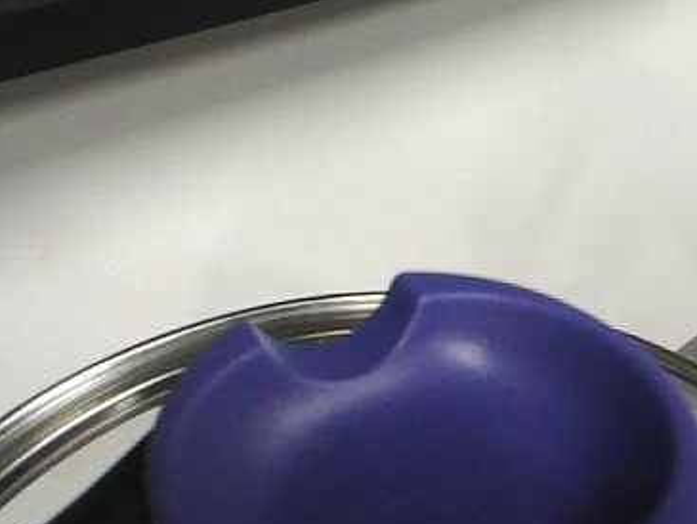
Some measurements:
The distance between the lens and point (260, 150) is three hundred forty-six millimetres.
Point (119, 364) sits one hundred eighty-one millimetres from the camera.
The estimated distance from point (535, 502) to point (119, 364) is ninety-seven millimetres.
